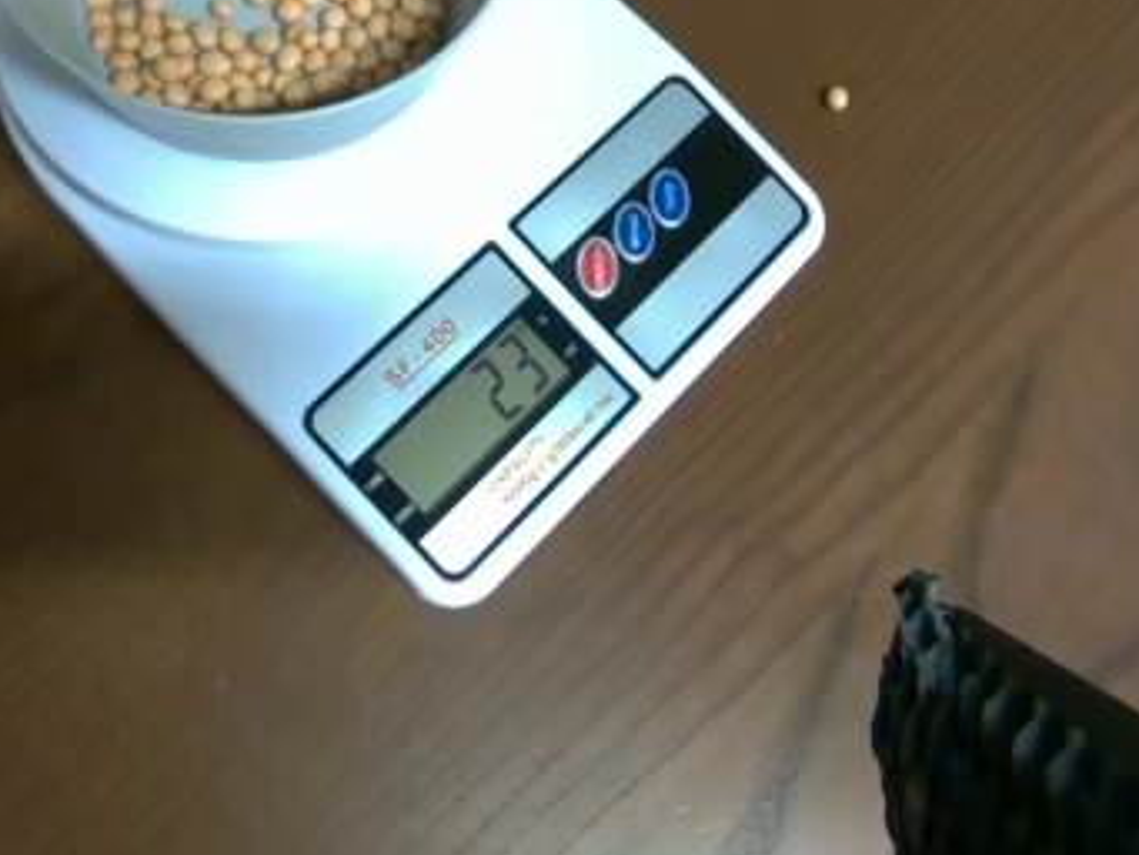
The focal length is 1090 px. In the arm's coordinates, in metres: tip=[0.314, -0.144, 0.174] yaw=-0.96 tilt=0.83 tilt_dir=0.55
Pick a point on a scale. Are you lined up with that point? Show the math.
Scale: pixel (325, 265)
Where the gripper would land if it went straight down: (375, 687)
Offset right in the image ≈ -0.015 m
Offset up in the image ≈ 0.099 m
Image right, in the arm's axes = (cos(yaw), sin(yaw)) = (cos(-0.96), sin(-0.96)) = (0.574, -0.819)
Image up, in the arm's axes = (-sin(yaw), cos(yaw)) = (0.819, 0.574)
Move = offset right * image right + offset up * image up = -0.015 * (0.574, -0.819) + 0.099 * (0.819, 0.574) = (0.072, 0.069) m
Target = tip + move = (0.314, -0.144) + (0.072, 0.069) = (0.386, -0.075) m
Length of the move = sqrt(0.072^2 + 0.069^2) = 0.100 m
Lined up (within 0.02 m)? 0.100 >= 0.02, so no
